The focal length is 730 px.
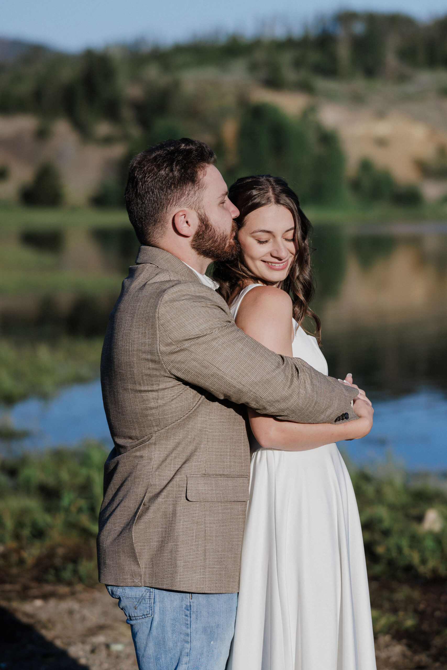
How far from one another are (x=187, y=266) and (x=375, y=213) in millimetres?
68856

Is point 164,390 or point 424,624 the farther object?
point 424,624

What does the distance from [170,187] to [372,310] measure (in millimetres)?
19476

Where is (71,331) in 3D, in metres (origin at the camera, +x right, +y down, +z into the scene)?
(-3.47, -0.08, 16.69)

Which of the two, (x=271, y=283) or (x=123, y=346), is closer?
(x=123, y=346)

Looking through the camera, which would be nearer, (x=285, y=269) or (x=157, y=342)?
(x=157, y=342)

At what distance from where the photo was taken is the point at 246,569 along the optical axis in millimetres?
2215

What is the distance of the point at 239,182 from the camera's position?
8.76 ft

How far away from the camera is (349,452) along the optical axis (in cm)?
820

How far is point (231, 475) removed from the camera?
2.12 metres

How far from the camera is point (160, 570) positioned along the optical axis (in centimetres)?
206

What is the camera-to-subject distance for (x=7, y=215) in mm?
51719

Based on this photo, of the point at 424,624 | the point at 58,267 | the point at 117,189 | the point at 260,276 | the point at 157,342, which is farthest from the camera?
the point at 117,189

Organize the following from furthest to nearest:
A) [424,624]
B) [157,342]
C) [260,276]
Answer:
[424,624]
[260,276]
[157,342]

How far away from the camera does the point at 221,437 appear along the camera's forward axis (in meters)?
2.14

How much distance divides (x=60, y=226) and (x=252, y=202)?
5109 centimetres

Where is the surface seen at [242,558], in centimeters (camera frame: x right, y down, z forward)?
(6, 68, 223)

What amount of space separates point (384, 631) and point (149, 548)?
94.8 inches

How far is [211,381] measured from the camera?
6.61 feet

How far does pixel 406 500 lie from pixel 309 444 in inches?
167

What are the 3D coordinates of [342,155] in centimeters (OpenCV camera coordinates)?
(1212, -1827, 7431)

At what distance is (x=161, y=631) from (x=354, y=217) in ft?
214

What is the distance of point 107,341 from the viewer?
218cm
